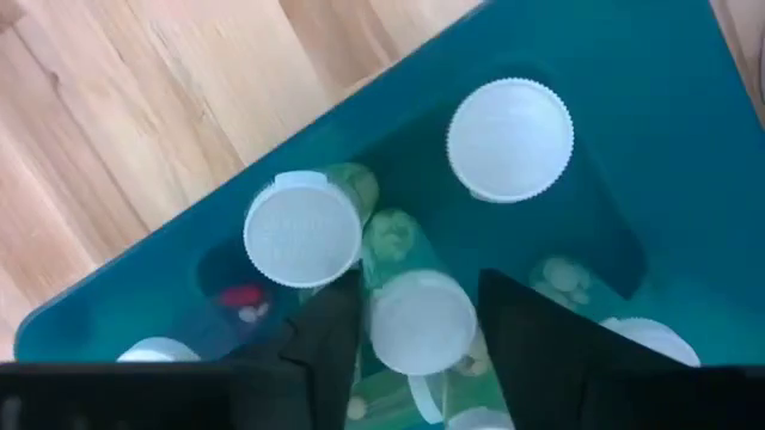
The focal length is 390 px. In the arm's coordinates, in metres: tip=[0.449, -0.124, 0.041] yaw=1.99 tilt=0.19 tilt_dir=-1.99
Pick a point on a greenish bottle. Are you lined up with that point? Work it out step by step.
Greenish bottle: pixel (421, 321)
Spot straight below the gripper: (422, 282)
Error right in the picture ≈ 0.001 m
Error up in the picture ≈ -0.004 m
Picture right, in the arm's axes = (cos(yaw), sin(yaw)) = (cos(1.99), sin(1.99)) = (-0.407, 0.913)
Picture up, in the arm's axes = (-sin(yaw), cos(yaw)) = (-0.913, -0.407)
Move = error right × picture right + error up × picture up = 0.001 × (-0.407, 0.913) + (-0.004) × (-0.913, -0.407) = (0.003, 0.003) m
Goal = tip + move = (0.449, -0.124) + (0.003, 0.003) = (0.452, -0.121) m
Distance to move = √(0.003² + 0.003²) = 0.004 m
Lined up (within 0.02 m)? 0.004 < 0.02, so yes
